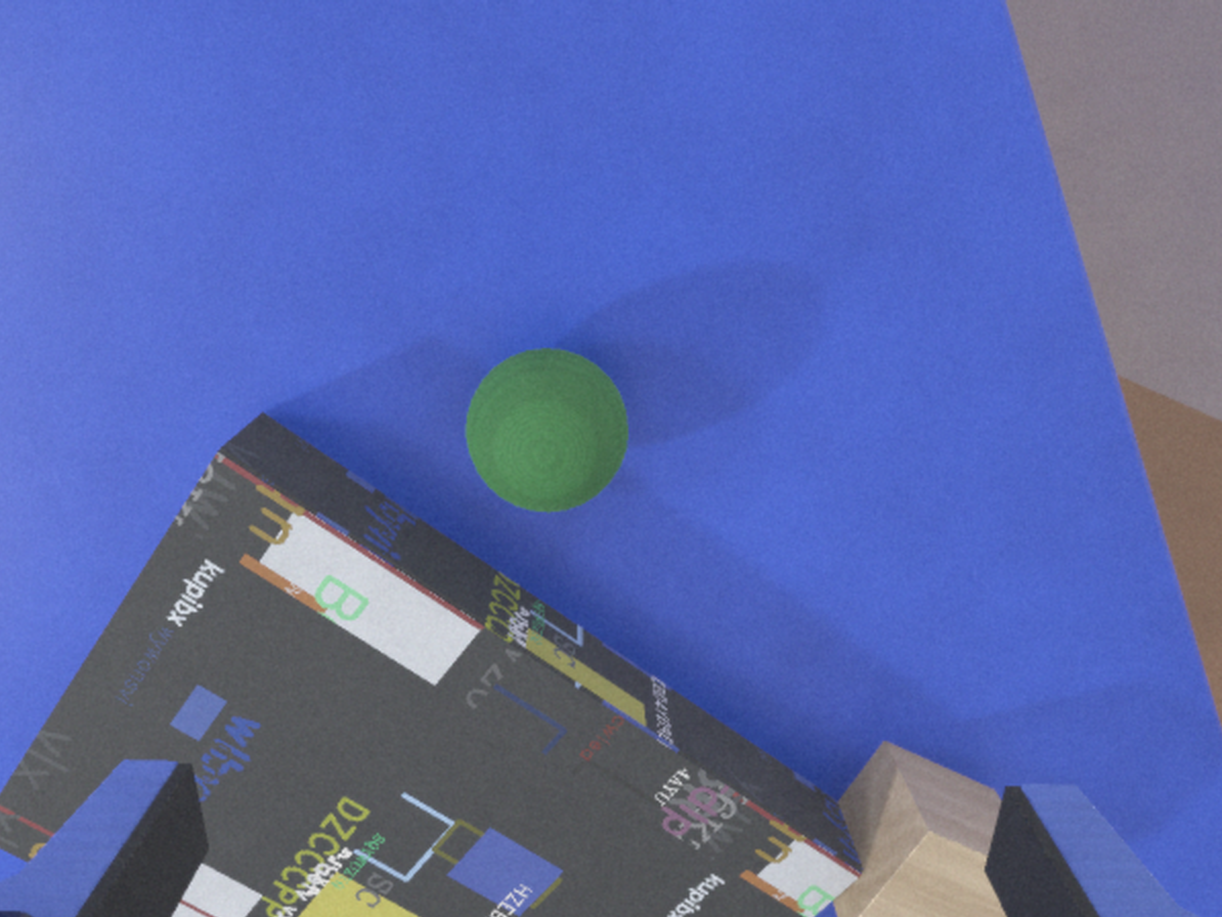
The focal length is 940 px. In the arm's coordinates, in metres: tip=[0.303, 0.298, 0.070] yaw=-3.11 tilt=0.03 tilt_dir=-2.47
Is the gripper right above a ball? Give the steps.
Ball: pixel (547, 430)
Where the gripper would land: (590, 476)
Offset right in the image ≈ -0.011 m
Offset up in the image ≈ 0.013 m
Image right, in the arm's axes = (cos(yaw), sin(yaw)) = (cos(-3.11), sin(-3.11)) = (-1.000, -0.032)
Image up, in the arm's axes = (-sin(yaw), cos(yaw)) = (0.032, -1.000)
Move = offset right * image right + offset up * image up = -0.011 * (-1.000, -0.032) + 0.013 * (0.032, -1.000) = (0.011, -0.013) m
New position = tip + move = (0.303, 0.298) + (0.011, -0.013) = (0.314, 0.285) m
Distance to move = sqrt(0.011^2 + (-0.013)^2) = 0.017 m
Lined up (within 0.02 m)? 0.017 < 0.02, so yes
